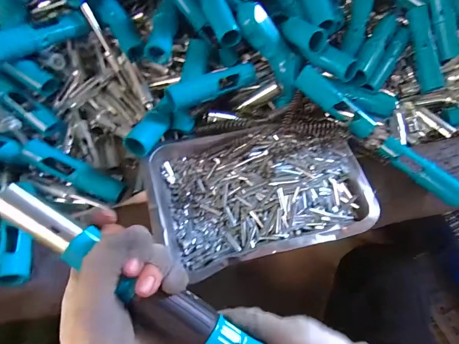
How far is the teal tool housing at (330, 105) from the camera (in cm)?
39.9
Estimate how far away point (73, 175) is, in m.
0.36
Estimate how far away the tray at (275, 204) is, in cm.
37.3
